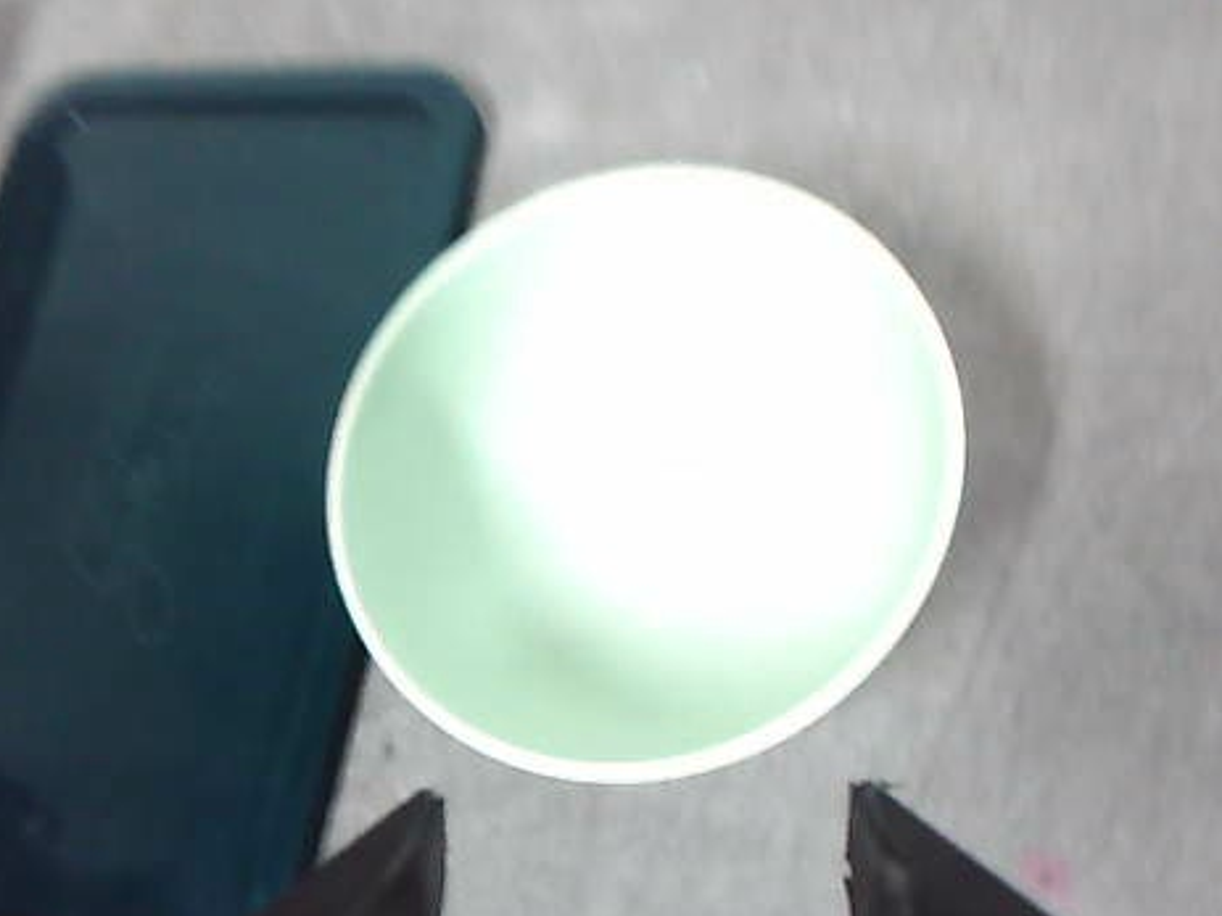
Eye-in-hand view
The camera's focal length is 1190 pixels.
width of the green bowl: 0.139 meters
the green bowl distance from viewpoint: 0.308 meters
